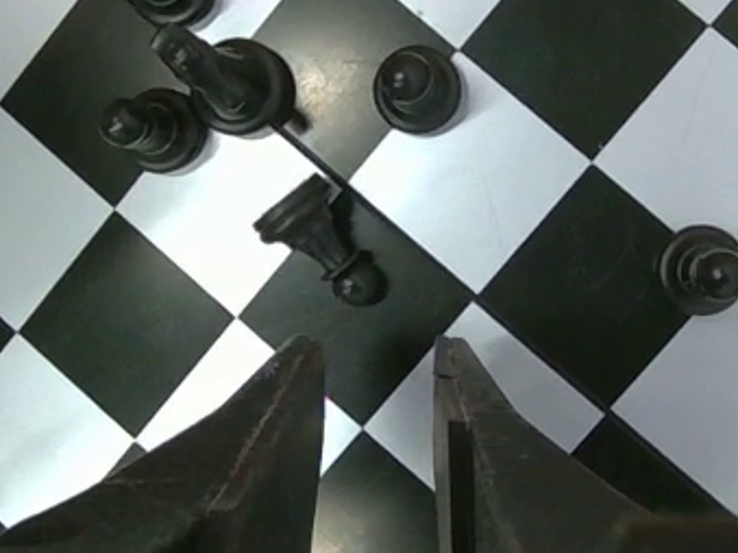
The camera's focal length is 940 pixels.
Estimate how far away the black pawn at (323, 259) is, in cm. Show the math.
Actual size ≈ 2.3 cm
Edge pixels: (286, 197), (350, 303)
Size in the image = √((350 - 286)² + (303 - 197)²) = 124 px
Depth = focal length × actual size / size in the image = 940 × 2.3 / 124 = 17.4 cm
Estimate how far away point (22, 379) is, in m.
0.184
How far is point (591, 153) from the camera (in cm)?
16.9
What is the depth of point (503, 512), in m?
0.078
